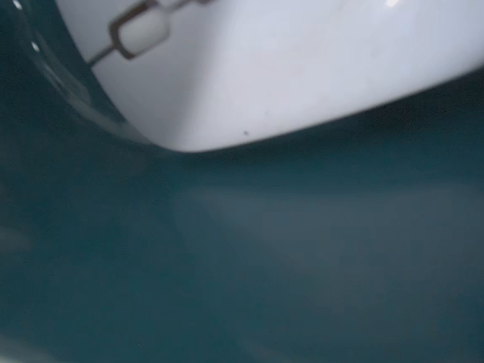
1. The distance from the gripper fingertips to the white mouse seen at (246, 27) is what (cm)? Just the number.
9
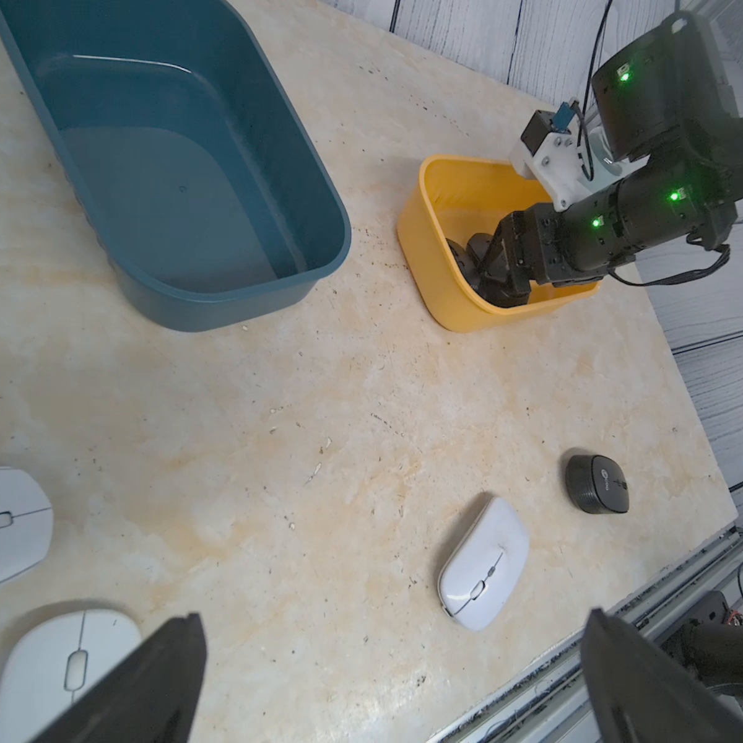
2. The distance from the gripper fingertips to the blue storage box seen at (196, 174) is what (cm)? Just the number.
34
